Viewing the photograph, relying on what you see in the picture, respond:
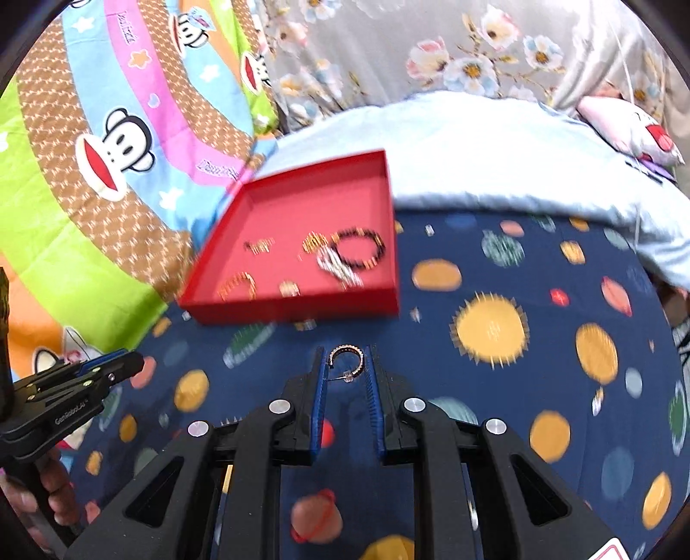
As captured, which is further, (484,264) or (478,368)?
(484,264)

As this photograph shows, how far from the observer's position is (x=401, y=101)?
87.0 cm

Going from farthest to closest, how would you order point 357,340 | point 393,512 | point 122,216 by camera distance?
point 122,216
point 357,340
point 393,512

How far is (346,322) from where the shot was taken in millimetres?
245

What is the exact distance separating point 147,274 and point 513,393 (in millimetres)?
493

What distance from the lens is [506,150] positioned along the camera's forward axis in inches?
16.41

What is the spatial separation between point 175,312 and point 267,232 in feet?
0.594

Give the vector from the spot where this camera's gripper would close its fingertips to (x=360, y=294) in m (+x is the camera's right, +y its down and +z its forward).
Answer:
(0.010, -0.033, 0.084)

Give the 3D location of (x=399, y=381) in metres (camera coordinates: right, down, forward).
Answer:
(0.019, 0.033, 0.090)

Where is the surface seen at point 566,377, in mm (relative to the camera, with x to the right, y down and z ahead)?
(171, 68, 147)

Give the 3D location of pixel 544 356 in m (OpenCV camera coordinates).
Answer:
(0.159, 0.053, 0.167)

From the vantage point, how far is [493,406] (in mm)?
155

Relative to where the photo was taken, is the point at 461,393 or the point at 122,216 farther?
the point at 122,216

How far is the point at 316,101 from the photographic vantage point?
943 mm

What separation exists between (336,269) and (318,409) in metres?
0.210

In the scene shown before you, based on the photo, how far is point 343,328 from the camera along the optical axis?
9.45 inches

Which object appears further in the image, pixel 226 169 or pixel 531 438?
pixel 226 169

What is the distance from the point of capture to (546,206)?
0.280 metres

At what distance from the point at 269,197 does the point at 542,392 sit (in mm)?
450

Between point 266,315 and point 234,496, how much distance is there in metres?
0.223

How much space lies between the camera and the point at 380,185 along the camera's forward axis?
362mm

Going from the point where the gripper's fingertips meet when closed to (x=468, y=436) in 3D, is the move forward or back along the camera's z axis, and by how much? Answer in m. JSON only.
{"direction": "back", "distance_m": 0.065}

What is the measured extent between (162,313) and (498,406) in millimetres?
436

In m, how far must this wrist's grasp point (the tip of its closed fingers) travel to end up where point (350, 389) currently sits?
0.078

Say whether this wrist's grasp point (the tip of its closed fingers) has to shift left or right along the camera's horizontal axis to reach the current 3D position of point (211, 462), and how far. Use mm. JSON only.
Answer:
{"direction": "left", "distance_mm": 37}

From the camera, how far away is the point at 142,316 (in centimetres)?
32.0

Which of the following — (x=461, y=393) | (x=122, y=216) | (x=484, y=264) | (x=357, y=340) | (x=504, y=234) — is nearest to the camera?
(x=461, y=393)
